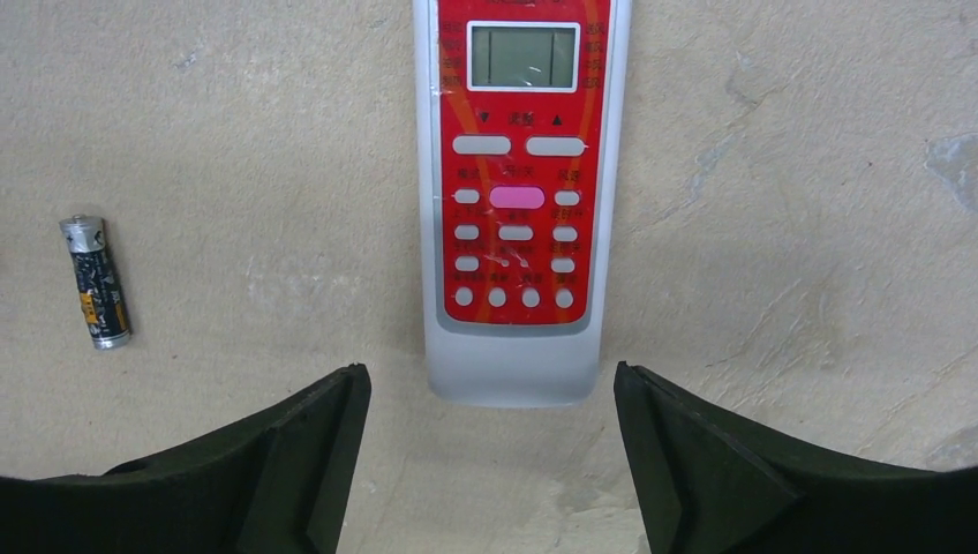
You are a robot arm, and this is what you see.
How long would the dark battery be if I held it up to a ruler, in inches? Digits only.
1.7
Please tell me the depth of the dark battery as seen from the camera. Measure in inches. Digits only.
5.8
